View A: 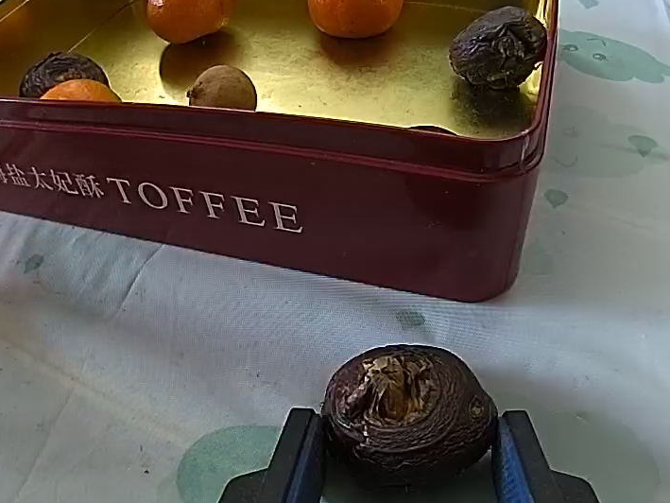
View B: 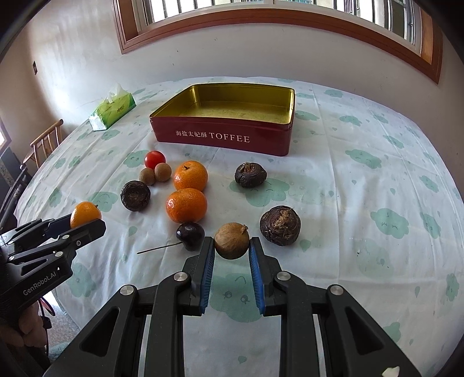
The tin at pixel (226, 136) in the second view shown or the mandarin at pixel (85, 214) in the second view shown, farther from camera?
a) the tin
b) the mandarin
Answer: a)
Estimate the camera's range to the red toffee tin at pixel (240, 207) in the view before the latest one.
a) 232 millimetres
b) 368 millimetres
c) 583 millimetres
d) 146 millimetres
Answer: d)
